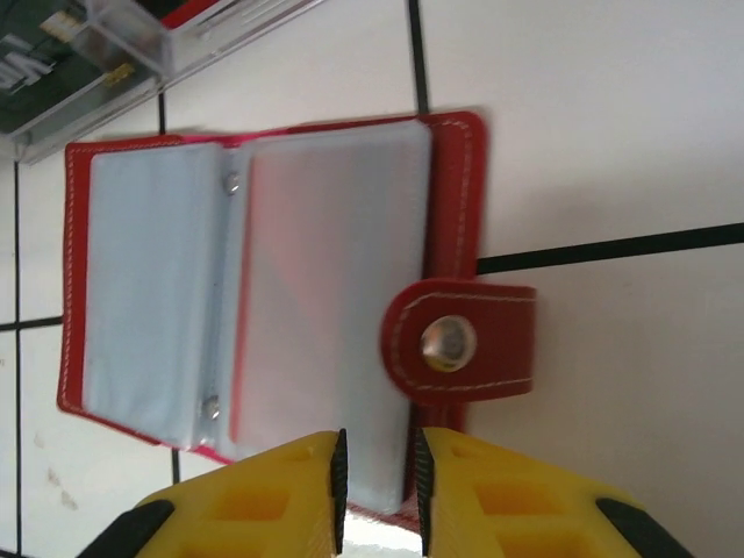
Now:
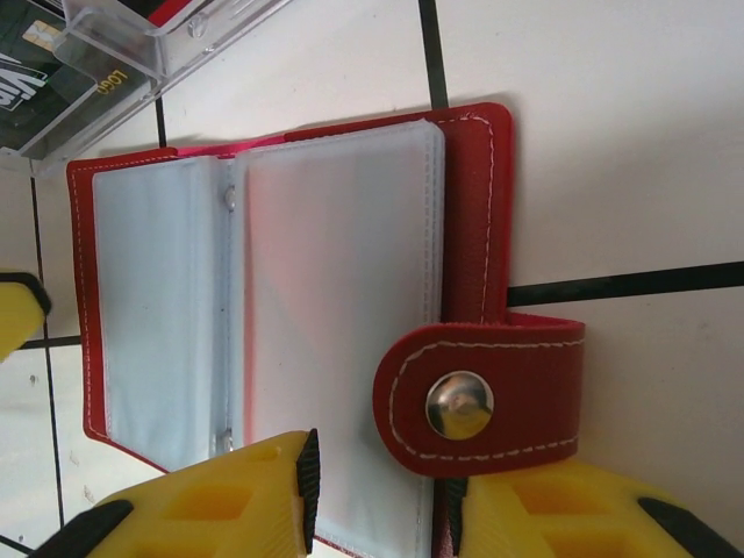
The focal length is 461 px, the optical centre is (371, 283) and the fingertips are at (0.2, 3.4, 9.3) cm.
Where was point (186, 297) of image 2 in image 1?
[182, 272]
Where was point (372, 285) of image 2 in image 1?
[365, 259]
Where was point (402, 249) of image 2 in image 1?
[391, 228]
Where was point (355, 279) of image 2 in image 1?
[349, 254]
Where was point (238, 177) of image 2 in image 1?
[243, 164]
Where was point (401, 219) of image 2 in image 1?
[391, 203]
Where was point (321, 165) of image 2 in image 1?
[322, 156]
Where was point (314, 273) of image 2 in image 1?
[311, 250]
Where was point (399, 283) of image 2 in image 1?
[388, 256]
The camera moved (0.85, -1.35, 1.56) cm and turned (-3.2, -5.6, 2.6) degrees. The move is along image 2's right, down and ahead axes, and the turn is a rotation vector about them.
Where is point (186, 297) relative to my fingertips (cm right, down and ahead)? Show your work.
In image 1: (182, 272)
Lens distortion: small
Without the rotation = (182, 272) rotated by (3.2, 5.6, -2.6) degrees = (232, 254)
Shift in x = 232 - 186 = 46 px
Pixels from centre = 232 - 371 = -139 px
Depth = (focal length × move right - pixels from centre × move ahead) / shift = (461 × 0.85 - (-139) × 1.56) / 46 = (391.85 - (-216.84)) / 46 = 608.69 / 46 = 13.2 cm
Right of the camera = (x - centre x) × depth / focal length = (186 - 371) × 13.2 / 461 = -5.3 cm
Down from the camera = (y - centre y) × depth / focal length = (297 - 283) × 13.2 / 461 = 0.4 cm
Offset = (right, down, depth) - fingertips = (-5.3, 0.4, 13.2) - (0.2, 3.4, 9.3) = (-5.5, -3.0, 3.9) cm
Between the fingers? no
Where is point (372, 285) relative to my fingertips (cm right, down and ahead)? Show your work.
In image 1: (365, 259)
Lens distortion: small
Without the rotation = (365, 259) rotated by (3.2, 5.6, -2.6) degrees = (409, 232)
Shift in y = 232 - 285 = -53 px
Pixels from centre = 232 - 283 = -51 px
Depth = (focal length × move down - pixels from centre × move ahead) / shift = (461 × (-1.35) - (-51) × 1.56) / (-53) = (-622.35 - (-79.56)) / (-53) = -542.79 / (-53) = 10.2 cm
Right of the camera = (x - centre x) × depth / focal length = (372 - 371) × 10.2 / 461 = 0.0 cm
Down from the camera = (y - centre y) × depth / focal length = (285 - 283) × 10.2 / 461 = 0.0 cm
Offset = (right, down, depth) - fingertips = (0.0, 0.0, 10.2) - (0.2, 3.4, 9.3) = (-0.2, -3.4, 0.9) cm
Between the fingers? no
